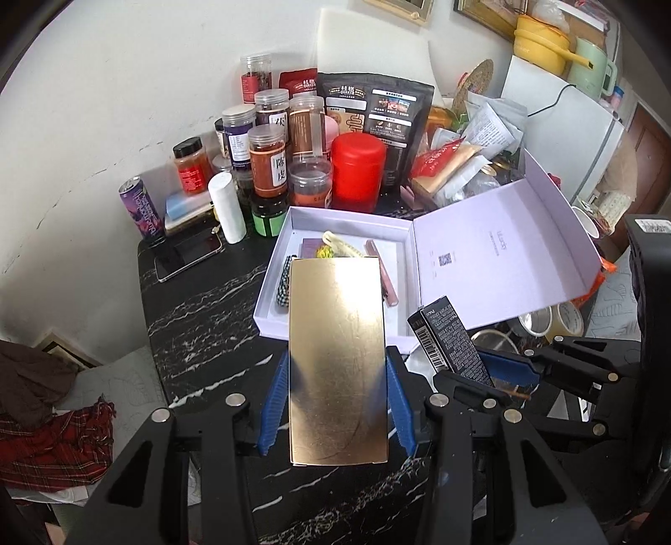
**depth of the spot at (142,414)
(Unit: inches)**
Depth: 19.2 in.

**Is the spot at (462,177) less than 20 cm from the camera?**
No

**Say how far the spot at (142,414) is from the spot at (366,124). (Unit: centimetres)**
Just about 89.5 cm.

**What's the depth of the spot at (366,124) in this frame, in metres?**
Somewhere near 0.442 m.

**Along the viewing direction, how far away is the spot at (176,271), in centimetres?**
I'd estimate 41.0 cm.

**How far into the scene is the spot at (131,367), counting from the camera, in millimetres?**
The depth is 557 mm.

